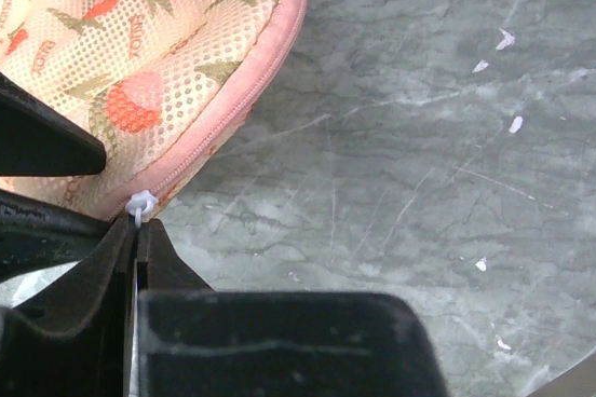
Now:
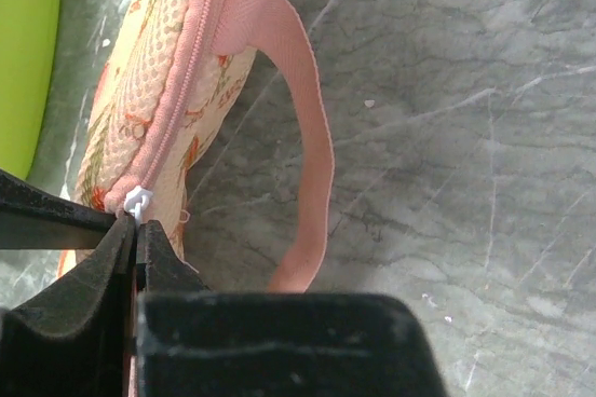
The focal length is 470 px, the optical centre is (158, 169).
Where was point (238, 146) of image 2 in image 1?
hidden
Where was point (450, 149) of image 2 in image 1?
[303, 159]
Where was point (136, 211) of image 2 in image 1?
moved
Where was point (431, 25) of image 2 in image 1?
[284, 64]
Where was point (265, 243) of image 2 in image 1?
hidden
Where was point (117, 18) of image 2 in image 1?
out of view
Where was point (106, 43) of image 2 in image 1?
out of view
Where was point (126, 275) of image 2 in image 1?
on the gripper
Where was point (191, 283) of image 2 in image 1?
on the gripper
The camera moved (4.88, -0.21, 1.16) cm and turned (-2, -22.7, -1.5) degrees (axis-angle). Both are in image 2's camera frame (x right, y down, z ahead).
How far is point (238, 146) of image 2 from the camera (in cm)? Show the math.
Match in image 1: hidden, so can't triangulate
Depth by eye ≈ 26.1 cm
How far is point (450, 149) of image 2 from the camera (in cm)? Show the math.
Match in image 1: (303, 159)
Lens distortion: small
Without the rotation = (303, 159) rotated by (2, 22.7, 1.5) degrees = (551, 145)
Parallax in x = 551 - 450 = 101 px
Pixels from centre = 551 - 158 = 393 px
Depth = (focal length * move right - pixels from centre * move ahead) / parallax = (470 * 4.88 - 393 * 1.16) / 101 = (2293.6 - 455.88) / 101 = 1837.72 / 101 = 18.2 cm
